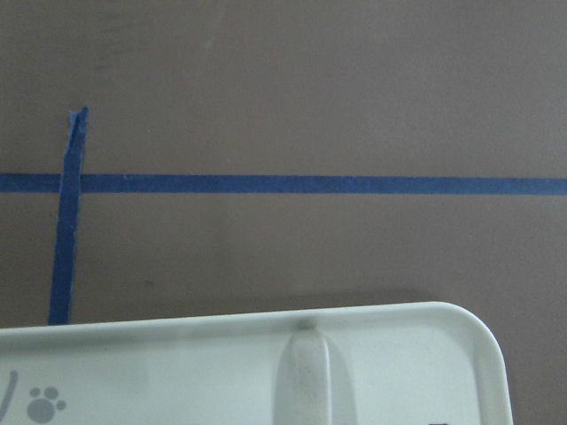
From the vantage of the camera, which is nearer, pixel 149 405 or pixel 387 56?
pixel 149 405

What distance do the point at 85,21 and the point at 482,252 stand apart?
0.249 m

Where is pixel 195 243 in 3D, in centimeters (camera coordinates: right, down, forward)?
(-4.4, 1.5, 20.6)

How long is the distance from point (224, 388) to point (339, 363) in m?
0.056

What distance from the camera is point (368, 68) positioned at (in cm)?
23.7

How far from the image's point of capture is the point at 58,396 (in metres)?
0.184

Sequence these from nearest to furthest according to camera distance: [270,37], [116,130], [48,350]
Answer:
[48,350] → [116,130] → [270,37]

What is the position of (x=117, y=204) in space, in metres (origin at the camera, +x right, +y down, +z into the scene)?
(-0.083, -0.005, 0.206)

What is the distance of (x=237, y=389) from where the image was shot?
19.4 cm

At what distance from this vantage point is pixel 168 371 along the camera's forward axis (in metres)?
0.192

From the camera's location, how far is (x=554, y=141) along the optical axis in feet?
0.793

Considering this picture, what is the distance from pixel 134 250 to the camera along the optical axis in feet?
0.663

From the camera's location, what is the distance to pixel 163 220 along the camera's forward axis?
20.7cm

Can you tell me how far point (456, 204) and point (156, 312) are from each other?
16.7 centimetres

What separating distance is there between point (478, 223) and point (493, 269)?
0.085 ft

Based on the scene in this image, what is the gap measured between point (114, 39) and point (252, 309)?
0.162m

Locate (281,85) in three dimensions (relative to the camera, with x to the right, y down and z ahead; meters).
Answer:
(-0.001, -0.072, 0.229)

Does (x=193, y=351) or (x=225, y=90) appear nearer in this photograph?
(x=193, y=351)

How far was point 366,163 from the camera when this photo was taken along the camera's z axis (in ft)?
0.740

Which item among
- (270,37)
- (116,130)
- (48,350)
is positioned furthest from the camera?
(270,37)

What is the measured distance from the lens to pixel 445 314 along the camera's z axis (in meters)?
0.205

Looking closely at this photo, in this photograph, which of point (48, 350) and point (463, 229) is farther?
point (463, 229)

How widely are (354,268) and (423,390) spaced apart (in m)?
0.068
